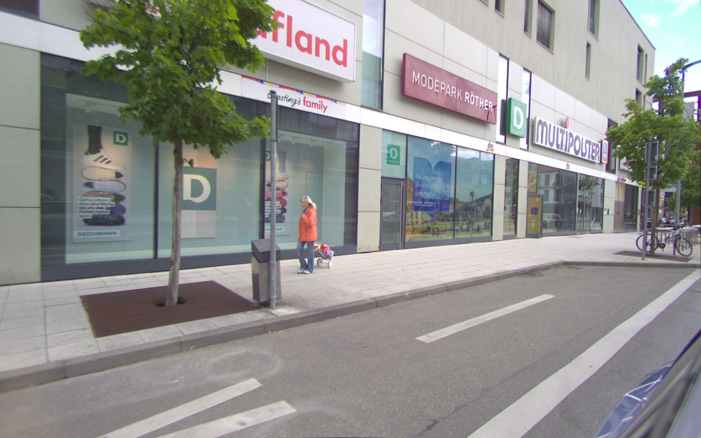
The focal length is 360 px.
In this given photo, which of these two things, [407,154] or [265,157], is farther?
[407,154]

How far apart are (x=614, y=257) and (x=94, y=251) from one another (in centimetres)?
1452

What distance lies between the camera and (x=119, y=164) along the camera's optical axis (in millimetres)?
6855

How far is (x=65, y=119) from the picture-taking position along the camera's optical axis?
7.17 metres

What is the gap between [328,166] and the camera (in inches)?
437

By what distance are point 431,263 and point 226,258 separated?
5.05 metres

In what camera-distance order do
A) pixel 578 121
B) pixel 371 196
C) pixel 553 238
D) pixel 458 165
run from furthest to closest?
pixel 578 121, pixel 553 238, pixel 458 165, pixel 371 196

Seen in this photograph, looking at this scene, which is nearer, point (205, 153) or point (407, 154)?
point (205, 153)

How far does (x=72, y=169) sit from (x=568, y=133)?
2215 cm

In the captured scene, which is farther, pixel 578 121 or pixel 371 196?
pixel 578 121

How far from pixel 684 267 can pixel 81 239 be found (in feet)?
51.6

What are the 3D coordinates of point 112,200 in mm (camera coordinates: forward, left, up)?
(6879, 4434, 254)

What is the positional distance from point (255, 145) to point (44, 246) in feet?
16.6

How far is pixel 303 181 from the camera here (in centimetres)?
1083

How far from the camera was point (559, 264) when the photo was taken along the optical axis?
1080cm

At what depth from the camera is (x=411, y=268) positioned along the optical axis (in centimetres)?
850

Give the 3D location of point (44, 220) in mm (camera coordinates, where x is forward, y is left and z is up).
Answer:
(6127, 5089, -88)

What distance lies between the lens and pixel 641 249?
14.0 metres

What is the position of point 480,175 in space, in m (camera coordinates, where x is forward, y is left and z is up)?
(14.81, -5.51, 1.54)

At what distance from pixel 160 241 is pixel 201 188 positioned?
150 cm

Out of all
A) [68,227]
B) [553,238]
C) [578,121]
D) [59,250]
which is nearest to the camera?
[59,250]

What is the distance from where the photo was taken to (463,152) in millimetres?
14017

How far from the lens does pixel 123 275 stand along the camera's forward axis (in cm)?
673
